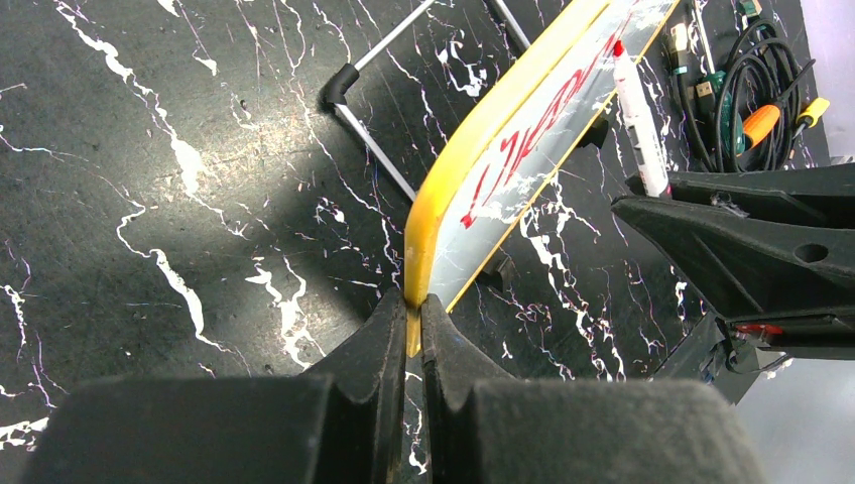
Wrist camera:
Prompt: After a pan to centre the marker at (639, 125) that goes twice as far as needed, on which side of centre does the marker at (639, 125) end up, right or left?
Response: left

Prompt: Which sideways error, right or left from the camera's view, does the marker at (639, 125) have when the gripper is the reference?
Response: right

Prompt: If the marker at (639, 125) and the thin metal rod at (354, 123) were slid sideways until both sat on one line of sight from the camera, which would be hidden behind the other, the marker at (639, 125) or the thin metal rod at (354, 123)?
Response: the thin metal rod

